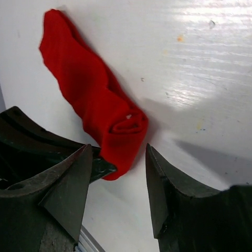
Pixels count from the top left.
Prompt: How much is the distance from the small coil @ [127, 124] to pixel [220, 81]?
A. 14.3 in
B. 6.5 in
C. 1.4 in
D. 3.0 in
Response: D

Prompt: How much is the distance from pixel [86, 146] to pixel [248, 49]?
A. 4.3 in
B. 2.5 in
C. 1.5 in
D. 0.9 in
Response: A

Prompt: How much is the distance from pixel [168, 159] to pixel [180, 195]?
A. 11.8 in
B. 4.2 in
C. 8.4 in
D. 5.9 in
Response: B

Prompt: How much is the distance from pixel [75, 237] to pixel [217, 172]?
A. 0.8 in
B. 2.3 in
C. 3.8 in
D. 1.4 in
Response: C

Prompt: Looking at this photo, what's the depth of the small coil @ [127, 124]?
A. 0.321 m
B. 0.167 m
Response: B

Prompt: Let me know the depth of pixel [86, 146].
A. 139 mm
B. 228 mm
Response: A

